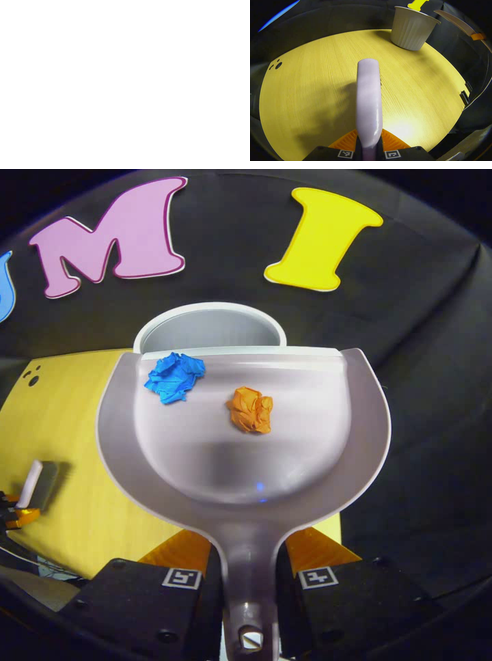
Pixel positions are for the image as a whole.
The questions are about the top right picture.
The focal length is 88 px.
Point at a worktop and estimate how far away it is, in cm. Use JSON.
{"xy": [307, 97], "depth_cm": 19.8}
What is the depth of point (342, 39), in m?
0.353
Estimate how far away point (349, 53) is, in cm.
30.2
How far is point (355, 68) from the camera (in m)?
0.264
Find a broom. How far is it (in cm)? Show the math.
Location: (368, 97)
Edges: (355, 122), (382, 122)
Size in pixels = 382 - 355 = 27 px
Actual size ≈ 3.4 cm
Depth = focal length * actual size / size in pixels = 88 * 3.4 / 27 = 11.1 cm
